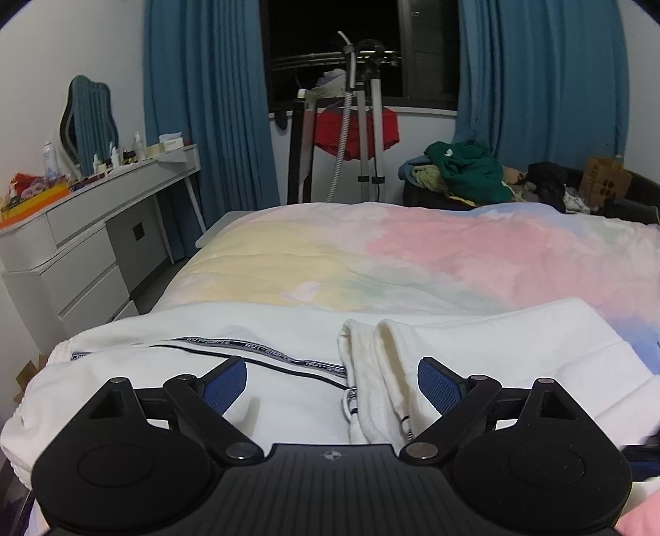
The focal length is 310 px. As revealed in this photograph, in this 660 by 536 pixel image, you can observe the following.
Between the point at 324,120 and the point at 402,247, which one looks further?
the point at 324,120

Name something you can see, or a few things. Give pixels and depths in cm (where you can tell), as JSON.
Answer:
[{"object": "cardboard box", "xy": [604, 179]}, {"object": "white garment", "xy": [268, 330], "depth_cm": 32.4}, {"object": "grey dresser", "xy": [82, 231], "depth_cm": 90.3}, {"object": "pastel bed cover", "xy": [412, 255], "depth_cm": 53.4}]

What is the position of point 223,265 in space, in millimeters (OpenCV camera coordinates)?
(-192, -39, 521)

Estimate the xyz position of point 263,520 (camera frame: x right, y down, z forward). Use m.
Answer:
(-0.013, 0.043, 0.045)

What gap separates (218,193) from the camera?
6.278ft

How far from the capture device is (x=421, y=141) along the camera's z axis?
66.82 inches

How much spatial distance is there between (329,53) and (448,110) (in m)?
0.972

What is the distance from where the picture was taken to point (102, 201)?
0.990 metres

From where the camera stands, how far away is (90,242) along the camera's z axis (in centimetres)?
94.0

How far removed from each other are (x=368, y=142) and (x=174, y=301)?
1.209m

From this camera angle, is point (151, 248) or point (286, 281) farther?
point (151, 248)

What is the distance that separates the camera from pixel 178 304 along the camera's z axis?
444 mm

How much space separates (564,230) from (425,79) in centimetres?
157.4

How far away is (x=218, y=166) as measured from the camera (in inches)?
71.92

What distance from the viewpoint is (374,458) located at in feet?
0.197

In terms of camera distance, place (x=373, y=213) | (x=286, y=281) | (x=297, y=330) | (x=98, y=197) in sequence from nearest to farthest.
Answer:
(x=297, y=330), (x=286, y=281), (x=373, y=213), (x=98, y=197)

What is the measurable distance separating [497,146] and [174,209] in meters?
2.190

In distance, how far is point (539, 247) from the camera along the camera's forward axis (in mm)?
532
